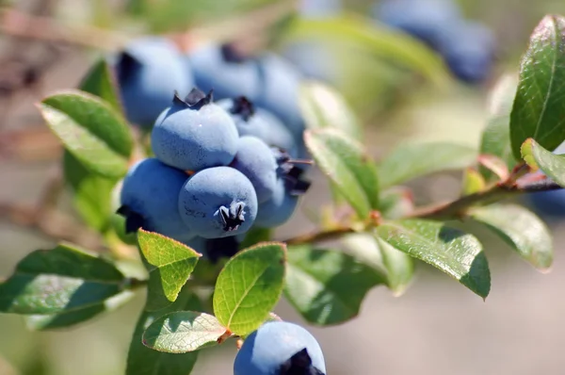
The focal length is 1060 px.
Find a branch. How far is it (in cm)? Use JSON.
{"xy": [445, 208], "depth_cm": 13.5}
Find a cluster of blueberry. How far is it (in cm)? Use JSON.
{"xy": [211, 143], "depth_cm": 11.9}
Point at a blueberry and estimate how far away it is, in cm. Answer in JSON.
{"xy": [150, 78], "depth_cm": 15.8}
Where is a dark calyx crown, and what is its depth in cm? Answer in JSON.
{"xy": [292, 172], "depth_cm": 12.7}
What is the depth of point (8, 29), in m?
0.181
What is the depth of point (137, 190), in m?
0.121
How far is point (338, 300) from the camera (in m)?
0.140
